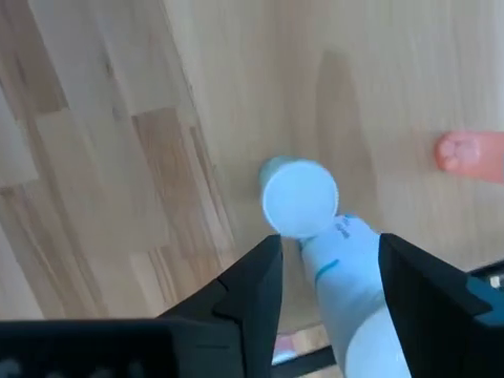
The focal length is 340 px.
Q1. Turn the picture upside down. Is the orange bottle at (502, 161) now to the left or right of the white-capped bottle at (299, 195)?
A1. left

Q2. In standard image pixel coordinates, would the check x(the white-capped bottle at (299, 195)) < x(the orange bottle at (502, 161)) pass?
A2. yes

